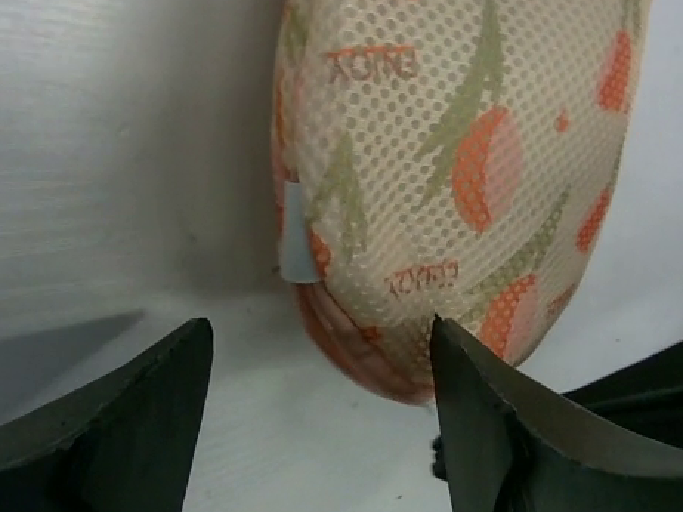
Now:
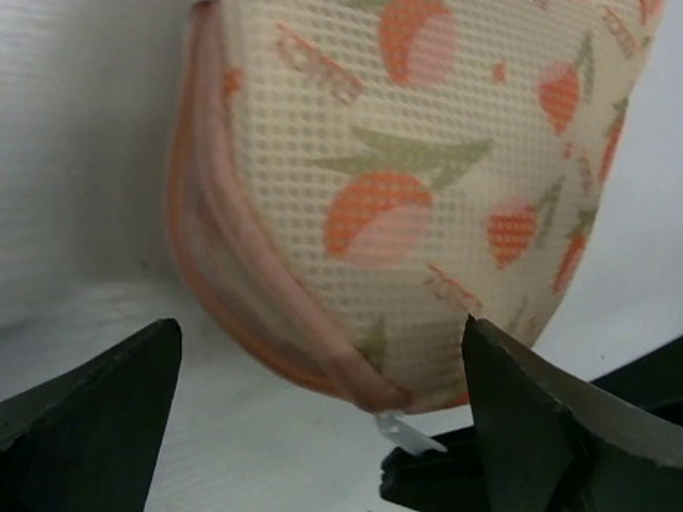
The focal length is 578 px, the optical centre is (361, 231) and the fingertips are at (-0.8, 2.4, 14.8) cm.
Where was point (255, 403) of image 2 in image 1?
[309, 389]
